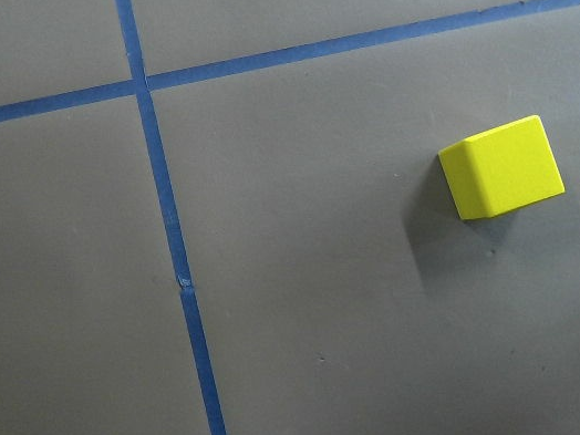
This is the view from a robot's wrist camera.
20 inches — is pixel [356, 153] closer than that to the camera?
Yes
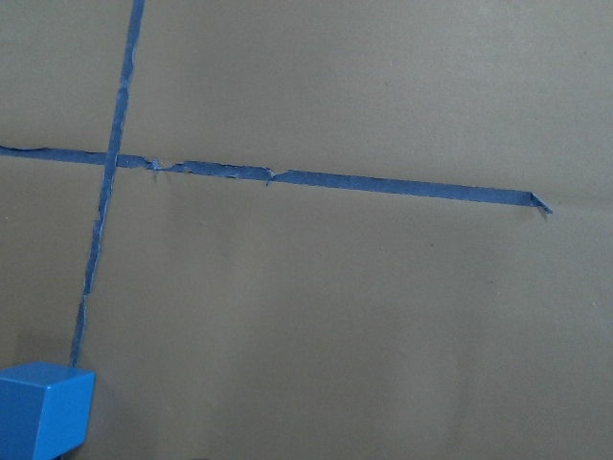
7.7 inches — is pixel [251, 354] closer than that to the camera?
No
